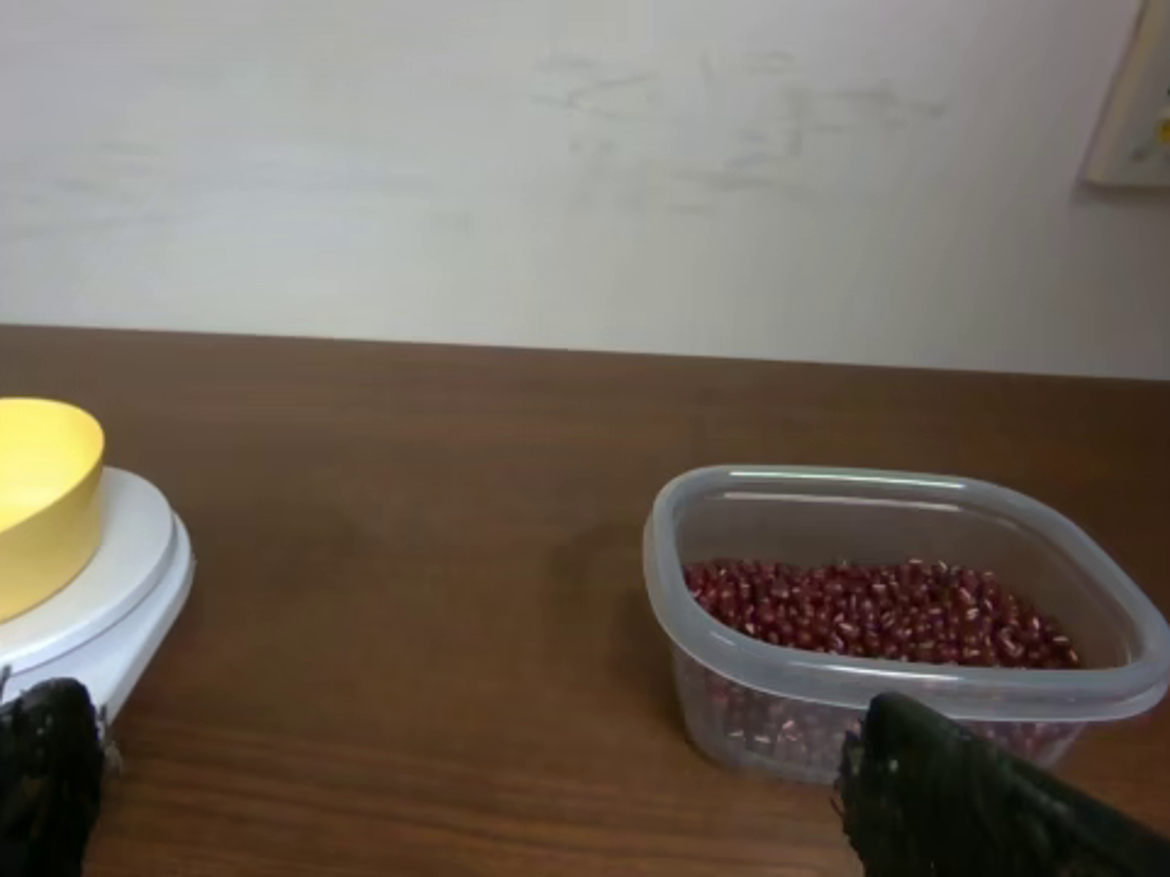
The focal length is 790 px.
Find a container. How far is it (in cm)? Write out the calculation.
Position in the image: (773, 697)
Edge pixels: (661, 623), (1166, 623)
Apparent size = 1166 - 661 = 505 px
Real size: about 15.7 cm
Depth = focal length * real size / apparent size = 790 * 15.7 / 505 = 24.6 cm
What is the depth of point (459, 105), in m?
0.550
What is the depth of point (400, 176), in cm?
57.7
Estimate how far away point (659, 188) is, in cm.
56.2
